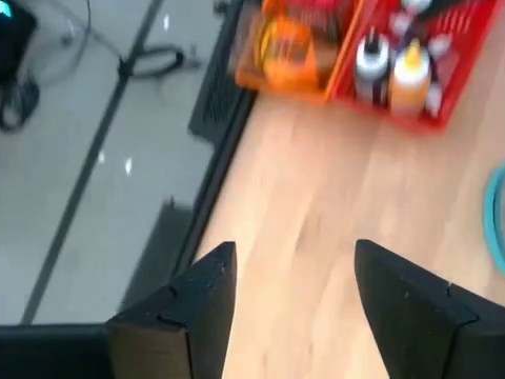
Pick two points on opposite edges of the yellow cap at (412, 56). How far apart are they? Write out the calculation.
Actual span ≈ 2.3 cm
Edges: (412, 40), (412, 70)
Span in pixels = 70 - 40 = 30 px
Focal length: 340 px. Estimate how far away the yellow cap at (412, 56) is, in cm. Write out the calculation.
Distance from the camera = focal length × actual span / span in pixels = 340 × 2.3 / 30 = 26.1 cm
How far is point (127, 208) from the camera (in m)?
1.494
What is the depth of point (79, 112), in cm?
170.4
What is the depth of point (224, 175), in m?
0.426
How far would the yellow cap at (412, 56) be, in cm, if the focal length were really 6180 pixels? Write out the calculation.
Distance from the camera = focal length × actual span / span in pixels = 6180 × 2.3 / 30 = 473.8 cm
